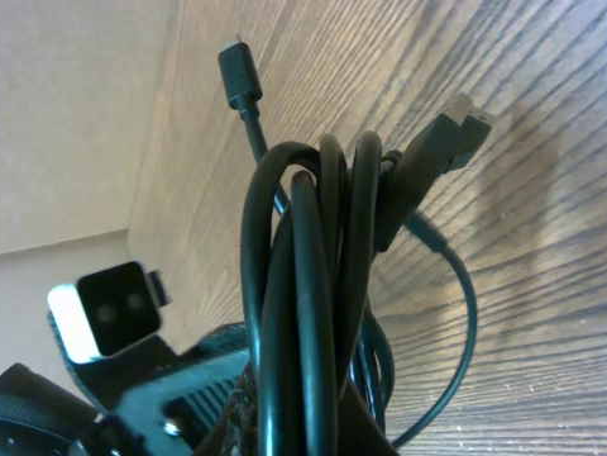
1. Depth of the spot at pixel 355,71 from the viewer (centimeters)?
24.5
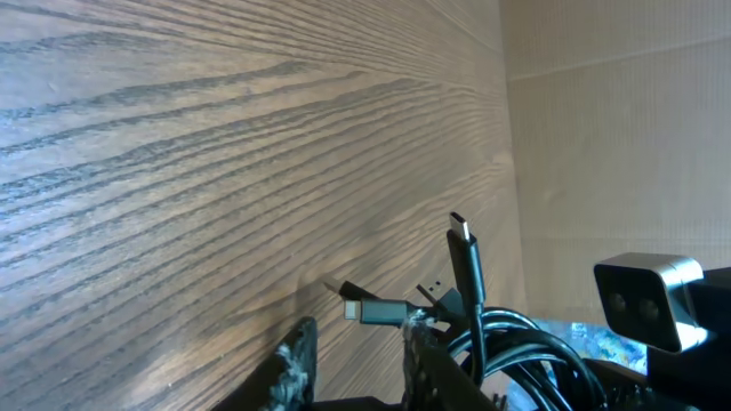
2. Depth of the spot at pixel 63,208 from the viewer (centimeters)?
11.5
